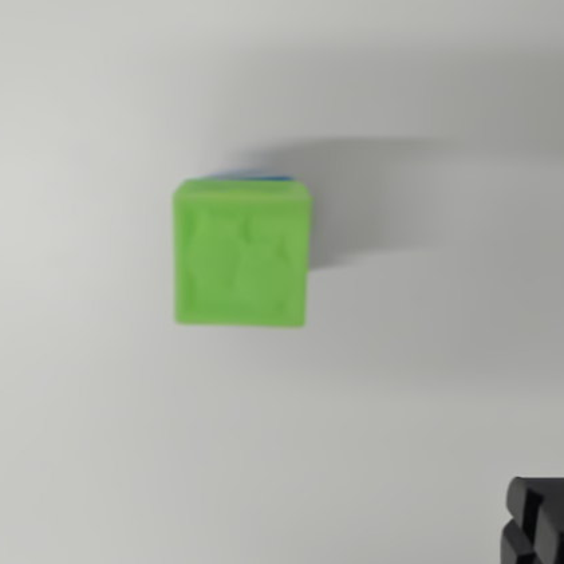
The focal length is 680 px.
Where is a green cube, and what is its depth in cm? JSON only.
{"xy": [241, 231], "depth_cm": 27.2}
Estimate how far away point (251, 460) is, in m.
0.414
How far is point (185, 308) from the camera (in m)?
0.279
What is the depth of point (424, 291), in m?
0.385
